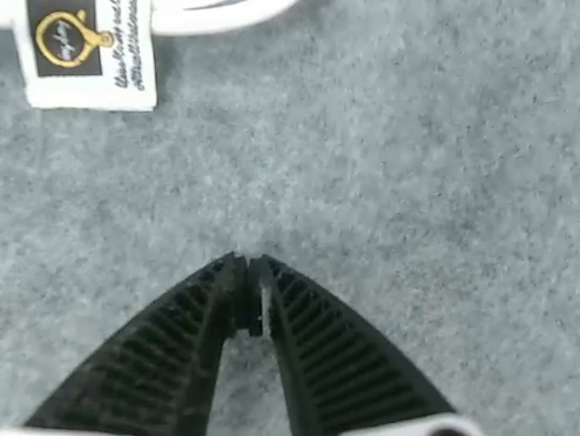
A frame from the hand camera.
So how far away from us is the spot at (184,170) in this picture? 148 millimetres
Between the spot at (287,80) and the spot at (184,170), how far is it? 39 millimetres
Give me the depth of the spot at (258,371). 149 millimetres
